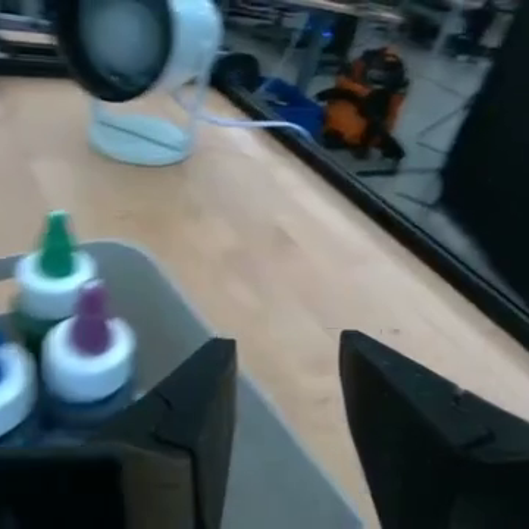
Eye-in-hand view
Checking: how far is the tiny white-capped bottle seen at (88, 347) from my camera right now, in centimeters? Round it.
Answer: Somewhere near 15 centimeters.
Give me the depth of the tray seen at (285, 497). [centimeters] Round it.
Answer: Roughly 17 centimeters from the viewpoint.
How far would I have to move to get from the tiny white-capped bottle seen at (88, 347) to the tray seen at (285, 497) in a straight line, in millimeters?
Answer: That's roughly 88 millimeters.
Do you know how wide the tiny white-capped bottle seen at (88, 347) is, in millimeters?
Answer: Maybe 29 millimeters.
